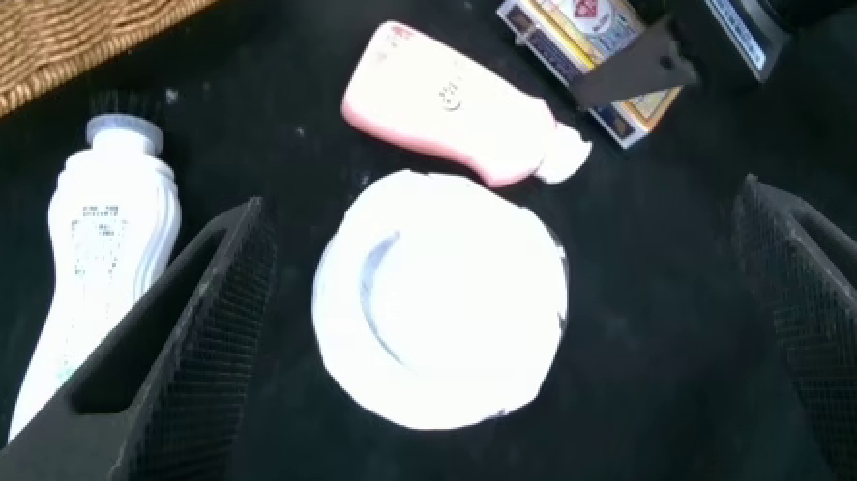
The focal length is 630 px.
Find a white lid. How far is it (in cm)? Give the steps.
Pixel: (440, 296)
Edge pixels: (325, 248), (552, 361)
Span in the image = sqrt((552 - 325)**2 + (361 - 248)**2) = 254 px
Actual span ~ 9.8 cm
Depth = focal length * actual span / span in the image = 630 * 9.8 / 254 = 24.3 cm
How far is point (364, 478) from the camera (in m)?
0.240
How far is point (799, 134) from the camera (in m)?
0.376
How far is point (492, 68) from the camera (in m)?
0.325
